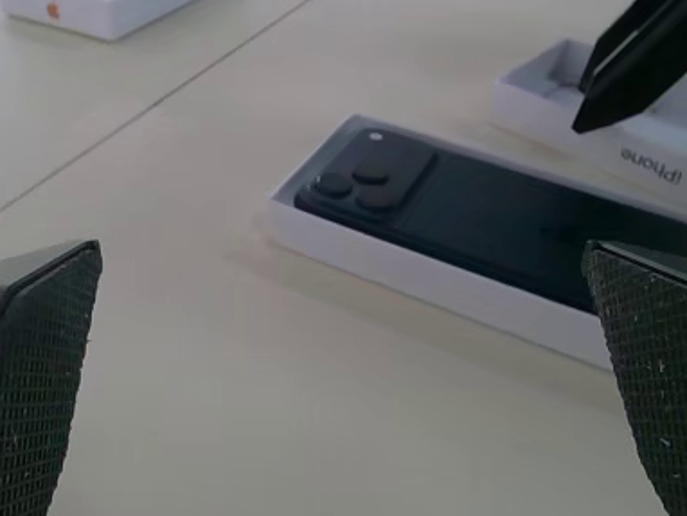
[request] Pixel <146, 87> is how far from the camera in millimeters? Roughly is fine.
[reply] Approximately 380 mm.
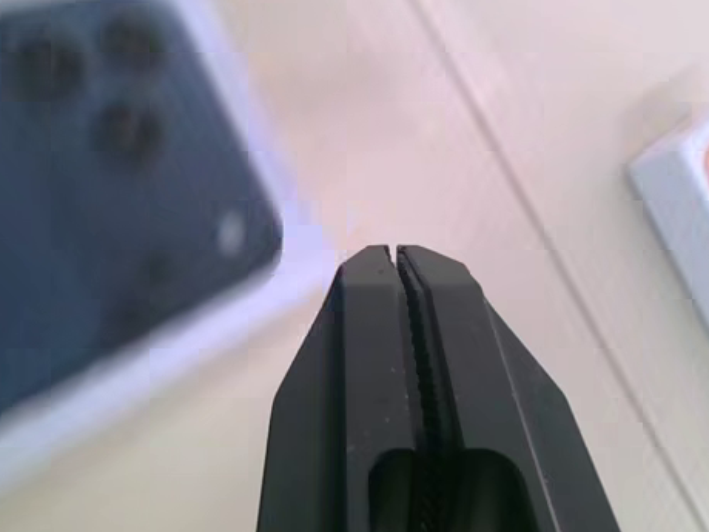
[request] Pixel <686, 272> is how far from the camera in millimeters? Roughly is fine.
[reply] Approximately 283 mm.
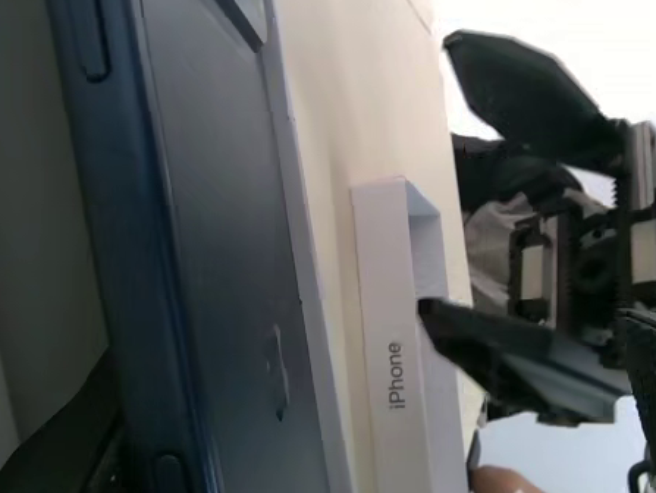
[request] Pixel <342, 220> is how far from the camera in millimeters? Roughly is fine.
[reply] Approximately 265 mm.
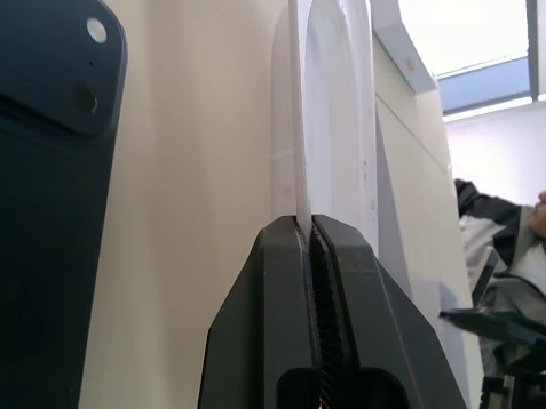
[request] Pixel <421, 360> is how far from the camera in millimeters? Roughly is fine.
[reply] Approximately 62 mm.
